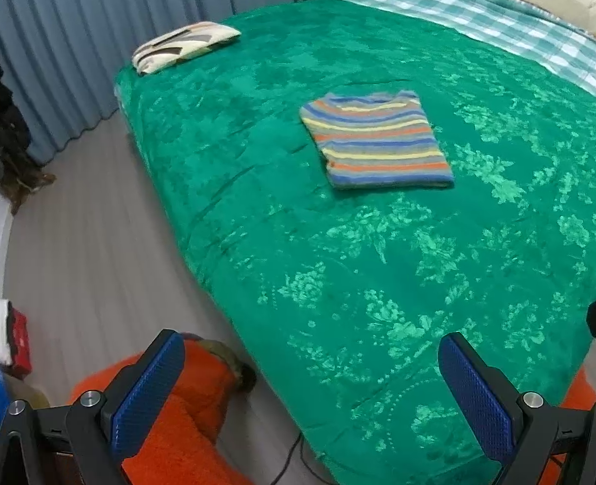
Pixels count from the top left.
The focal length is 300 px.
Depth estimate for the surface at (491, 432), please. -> 6.1 centimeters
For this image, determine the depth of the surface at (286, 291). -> 34.1 centimeters
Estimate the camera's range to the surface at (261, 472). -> 61.9 centimeters
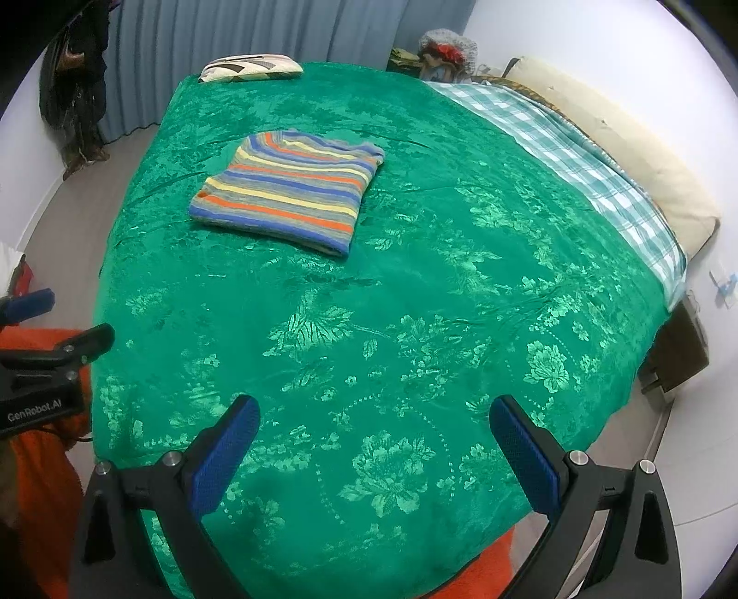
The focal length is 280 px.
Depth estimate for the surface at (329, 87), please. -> 70.7 centimeters
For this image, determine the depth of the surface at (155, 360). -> 17.9 centimeters
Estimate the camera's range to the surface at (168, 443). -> 14.7 centimeters
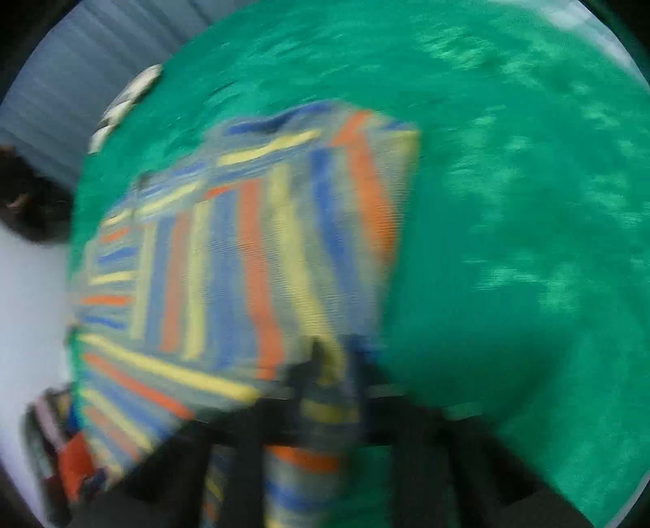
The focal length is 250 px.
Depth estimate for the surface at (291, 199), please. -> 13.1 centimeters
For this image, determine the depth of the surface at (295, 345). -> 11.1 centimeters
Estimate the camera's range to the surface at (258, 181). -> 14.3 centimeters
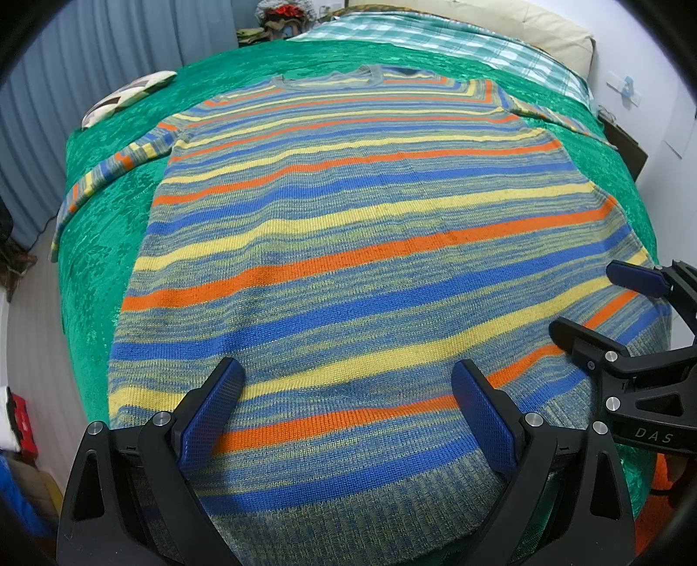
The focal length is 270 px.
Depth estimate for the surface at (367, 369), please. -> 9.9 centimeters
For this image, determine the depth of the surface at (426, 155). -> 18.1 centimeters
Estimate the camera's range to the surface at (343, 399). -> 9.5 centimeters
